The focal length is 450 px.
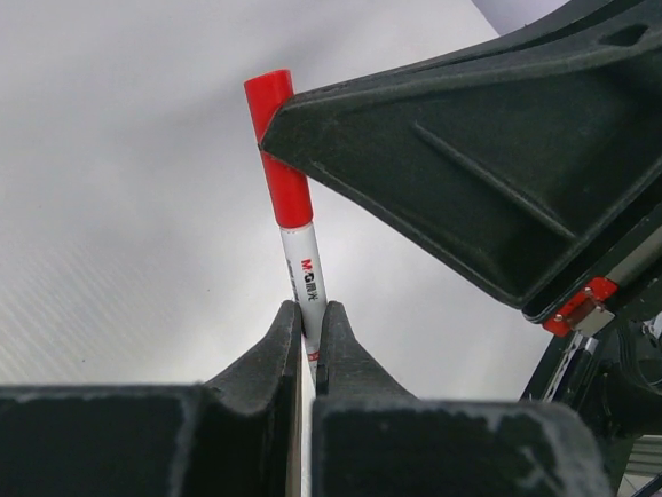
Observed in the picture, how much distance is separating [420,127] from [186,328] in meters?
0.211

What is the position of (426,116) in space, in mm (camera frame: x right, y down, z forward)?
(22, -31, 105)

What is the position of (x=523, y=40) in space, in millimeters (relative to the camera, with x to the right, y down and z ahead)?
(48, -51, 111)

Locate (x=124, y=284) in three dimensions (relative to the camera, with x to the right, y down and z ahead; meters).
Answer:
(-0.121, 0.021, 0.263)

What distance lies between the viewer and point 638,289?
4.21 inches

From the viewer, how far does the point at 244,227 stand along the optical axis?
12.09 inches

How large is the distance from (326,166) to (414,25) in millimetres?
411

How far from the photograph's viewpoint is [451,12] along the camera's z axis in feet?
1.624

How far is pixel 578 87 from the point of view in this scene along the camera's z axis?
100mm

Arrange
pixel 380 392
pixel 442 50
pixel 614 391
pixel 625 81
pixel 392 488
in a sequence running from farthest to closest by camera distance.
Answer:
pixel 442 50 > pixel 614 391 > pixel 625 81 > pixel 380 392 > pixel 392 488

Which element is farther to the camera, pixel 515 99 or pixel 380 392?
pixel 515 99

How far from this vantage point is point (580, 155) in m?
0.107

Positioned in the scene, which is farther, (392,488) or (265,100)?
(265,100)

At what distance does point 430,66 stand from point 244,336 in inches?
8.43

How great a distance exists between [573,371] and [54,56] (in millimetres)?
475

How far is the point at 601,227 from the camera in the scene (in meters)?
0.105

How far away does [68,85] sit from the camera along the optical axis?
28.6 cm

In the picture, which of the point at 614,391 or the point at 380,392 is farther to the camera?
the point at 614,391

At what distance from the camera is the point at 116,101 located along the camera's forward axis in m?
0.296

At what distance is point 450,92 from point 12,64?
0.955 ft

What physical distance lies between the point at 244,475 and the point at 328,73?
0.376 meters

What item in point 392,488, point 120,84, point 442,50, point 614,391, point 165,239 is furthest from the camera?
point 442,50

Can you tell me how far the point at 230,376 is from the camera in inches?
3.36
